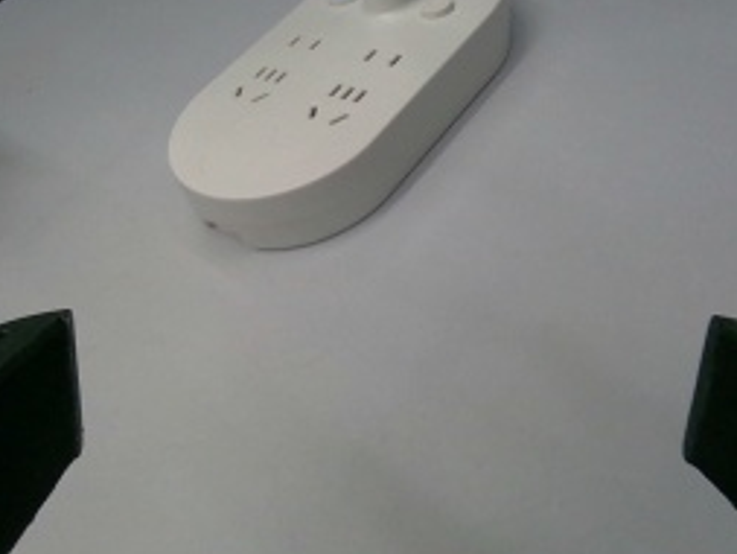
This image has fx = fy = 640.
The camera is separated from the spot at x=330, y=476 by 190 mm.
Measured in 3D, the distance from the spot at x=589, y=132 to the spot at x=310, y=132 is 107 mm.
Between the spot at x=249, y=421 and the spot at x=310, y=132, the object deeper in the scene is the spot at x=310, y=132.
The distance between the lens and the spot at x=400, y=59 is 258 mm.
Looking through the camera, the spot at x=77, y=313 is about 258 mm away.
The spot at x=589, y=132 is at a depth of 250 mm.
From the lens, the spot at x=447, y=243 is about 234 mm away.
